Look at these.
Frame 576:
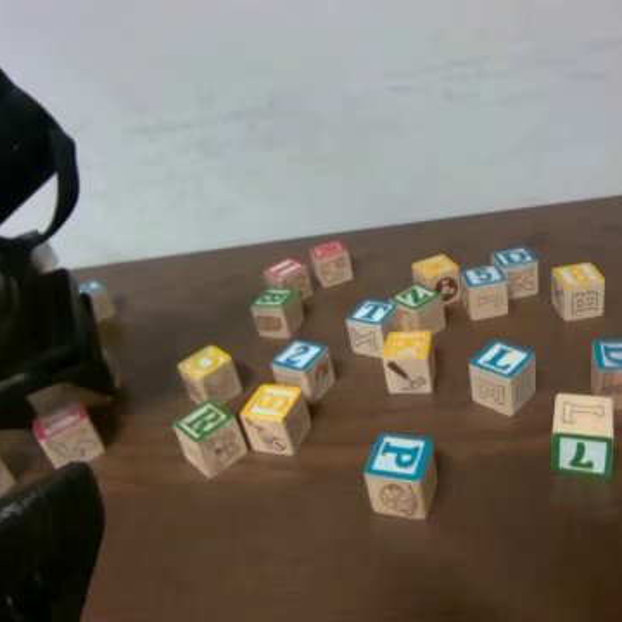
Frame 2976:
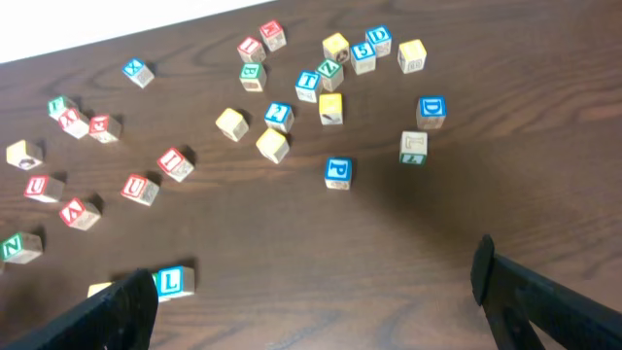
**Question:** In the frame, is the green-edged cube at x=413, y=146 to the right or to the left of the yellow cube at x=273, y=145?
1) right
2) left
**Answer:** 1

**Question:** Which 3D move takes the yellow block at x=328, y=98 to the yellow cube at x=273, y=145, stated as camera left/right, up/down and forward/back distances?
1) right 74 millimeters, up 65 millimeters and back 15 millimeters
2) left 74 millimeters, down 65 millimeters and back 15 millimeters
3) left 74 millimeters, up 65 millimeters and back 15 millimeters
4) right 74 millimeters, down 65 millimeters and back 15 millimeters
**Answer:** 2

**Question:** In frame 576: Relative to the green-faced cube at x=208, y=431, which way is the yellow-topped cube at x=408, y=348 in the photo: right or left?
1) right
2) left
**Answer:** 1

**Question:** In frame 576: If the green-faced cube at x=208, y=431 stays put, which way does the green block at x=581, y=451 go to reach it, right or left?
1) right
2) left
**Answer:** 2

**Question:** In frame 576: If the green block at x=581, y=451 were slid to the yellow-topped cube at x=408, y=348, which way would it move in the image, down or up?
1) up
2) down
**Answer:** 1

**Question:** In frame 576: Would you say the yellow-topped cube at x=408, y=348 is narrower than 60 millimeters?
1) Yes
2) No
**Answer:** 1

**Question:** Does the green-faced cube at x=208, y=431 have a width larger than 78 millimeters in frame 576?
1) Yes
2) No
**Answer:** 2

